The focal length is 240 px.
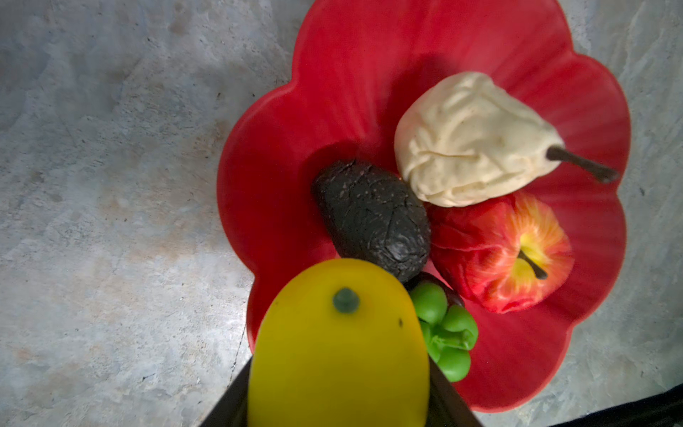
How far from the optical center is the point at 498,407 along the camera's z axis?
160 millimetres

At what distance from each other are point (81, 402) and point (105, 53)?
21.2cm

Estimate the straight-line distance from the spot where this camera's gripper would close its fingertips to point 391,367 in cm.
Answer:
3.2

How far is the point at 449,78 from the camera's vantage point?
0.12 m

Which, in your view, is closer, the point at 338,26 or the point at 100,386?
the point at 338,26

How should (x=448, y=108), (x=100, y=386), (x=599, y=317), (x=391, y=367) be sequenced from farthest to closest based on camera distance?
(x=599, y=317), (x=100, y=386), (x=448, y=108), (x=391, y=367)

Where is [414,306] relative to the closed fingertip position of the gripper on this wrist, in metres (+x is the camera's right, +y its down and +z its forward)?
(0.044, -0.003, 0.041)

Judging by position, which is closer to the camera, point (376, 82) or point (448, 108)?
point (448, 108)

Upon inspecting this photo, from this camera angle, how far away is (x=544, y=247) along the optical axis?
0.13 metres

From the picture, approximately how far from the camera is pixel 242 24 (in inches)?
5.95

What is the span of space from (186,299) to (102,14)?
0.17 metres

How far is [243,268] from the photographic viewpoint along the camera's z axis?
167mm

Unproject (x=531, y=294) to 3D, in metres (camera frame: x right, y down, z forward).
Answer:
(0.109, 0.040, 0.133)

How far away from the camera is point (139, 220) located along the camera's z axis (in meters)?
0.15

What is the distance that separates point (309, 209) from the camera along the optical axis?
15.9 cm

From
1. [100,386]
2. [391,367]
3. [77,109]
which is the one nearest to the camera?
[391,367]

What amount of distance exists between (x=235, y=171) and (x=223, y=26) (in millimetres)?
101

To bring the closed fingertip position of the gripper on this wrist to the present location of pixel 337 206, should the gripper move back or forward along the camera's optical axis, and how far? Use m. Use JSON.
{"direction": "forward", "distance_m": 0.043}

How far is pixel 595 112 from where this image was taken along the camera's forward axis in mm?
153

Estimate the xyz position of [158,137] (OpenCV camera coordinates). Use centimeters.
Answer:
(-11.3, -4.7, 15.1)

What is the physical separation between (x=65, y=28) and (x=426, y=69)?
212 millimetres

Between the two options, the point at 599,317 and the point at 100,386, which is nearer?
the point at 100,386

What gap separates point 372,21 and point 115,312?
229 mm

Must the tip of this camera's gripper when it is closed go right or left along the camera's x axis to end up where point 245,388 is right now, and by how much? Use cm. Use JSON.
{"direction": "left", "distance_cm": 2.6}

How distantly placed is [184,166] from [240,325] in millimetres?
109

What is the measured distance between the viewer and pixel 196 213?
160mm

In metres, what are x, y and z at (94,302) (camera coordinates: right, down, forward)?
(-0.158, 0.052, 0.155)
